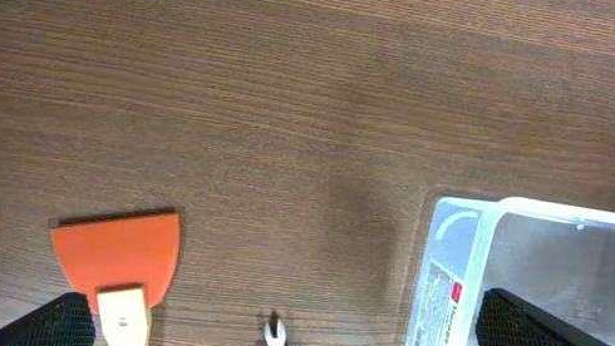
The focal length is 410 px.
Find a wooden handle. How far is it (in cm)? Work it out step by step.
Pixel: (124, 311)
Endpoints: (109, 345), (149, 339)
Apparent size = √((149 − 109)² + (345 − 339)²) = 40 px
Physical size ≈ 3.0 cm
Distance from the camera = focal length × physical size / apparent size = 410 × 3.0 / 40 = 30.8 cm
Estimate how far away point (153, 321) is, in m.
0.327
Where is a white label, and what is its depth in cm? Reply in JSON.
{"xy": [442, 286], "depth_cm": 28.3}
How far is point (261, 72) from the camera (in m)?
0.322
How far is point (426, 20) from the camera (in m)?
0.327
